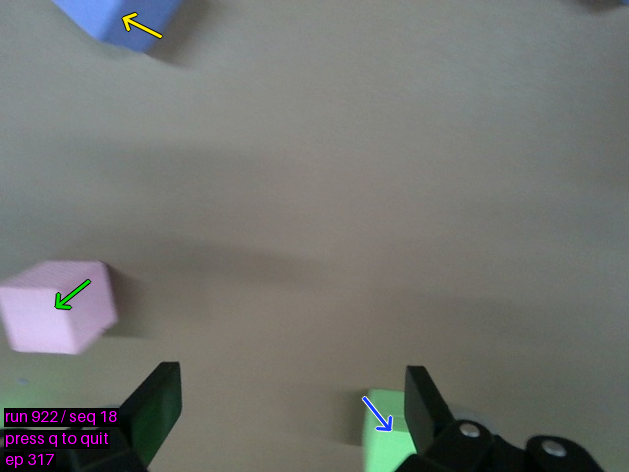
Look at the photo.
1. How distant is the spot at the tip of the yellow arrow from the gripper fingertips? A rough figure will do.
25 centimetres
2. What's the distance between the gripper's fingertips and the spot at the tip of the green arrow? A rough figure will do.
25 centimetres
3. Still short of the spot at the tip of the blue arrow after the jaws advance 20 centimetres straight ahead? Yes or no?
No
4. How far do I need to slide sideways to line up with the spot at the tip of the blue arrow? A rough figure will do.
Right 7 centimetres
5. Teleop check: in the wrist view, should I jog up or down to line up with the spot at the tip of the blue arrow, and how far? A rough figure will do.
Down 11 centimetres
